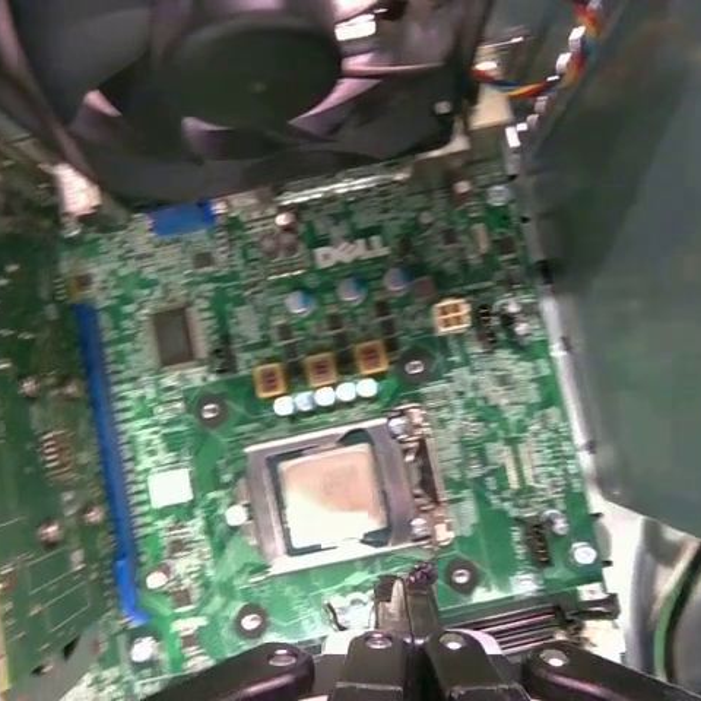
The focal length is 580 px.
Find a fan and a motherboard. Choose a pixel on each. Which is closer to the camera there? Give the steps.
Fan: at (184, 98), depth ≈ 11.7 cm
Motherboard: at (243, 415), depth ≈ 20.8 cm
Comparison: 11.7 < 20.8
Answer: fan
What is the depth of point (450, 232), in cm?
21.2
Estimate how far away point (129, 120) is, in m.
0.135
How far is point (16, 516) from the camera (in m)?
0.146
